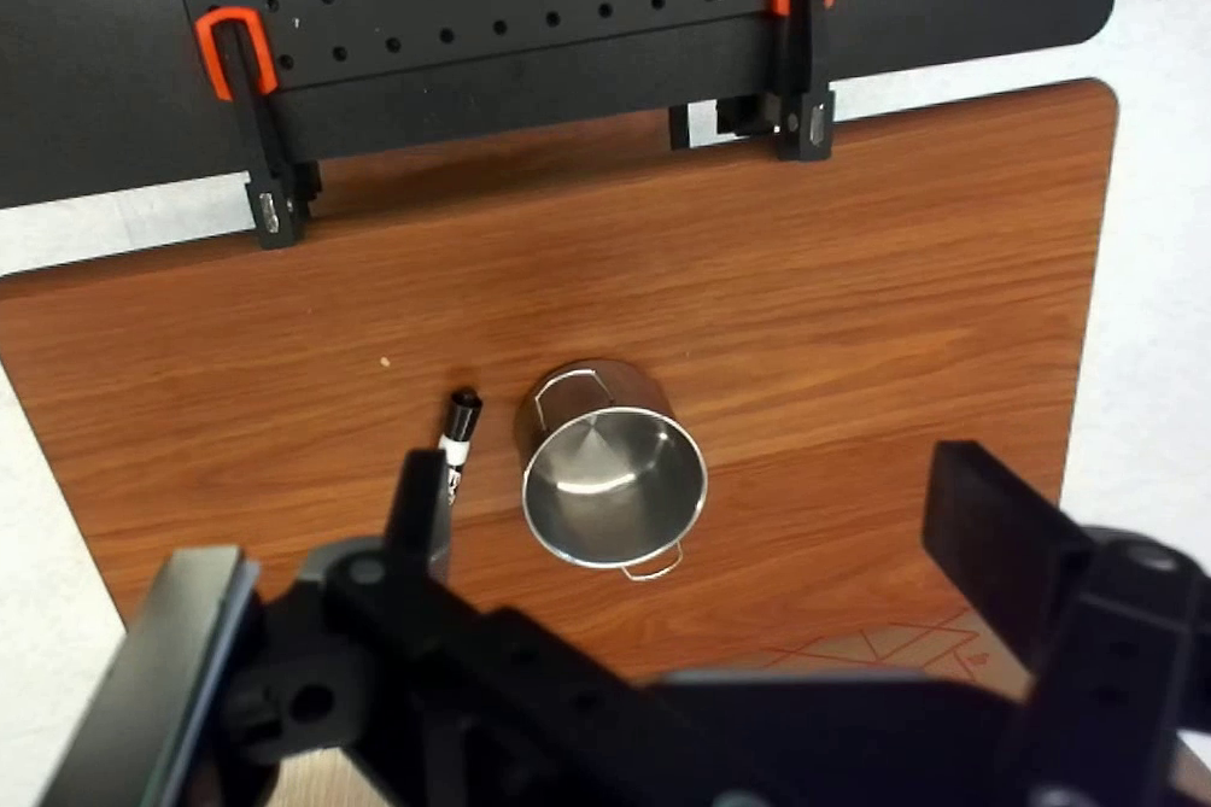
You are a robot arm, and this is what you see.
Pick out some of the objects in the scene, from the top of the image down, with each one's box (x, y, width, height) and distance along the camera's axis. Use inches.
1. orange black clamp: [194, 6, 126, 242], 15.7 in
2. stainless steel pot: [515, 359, 193, 221], 20.2 in

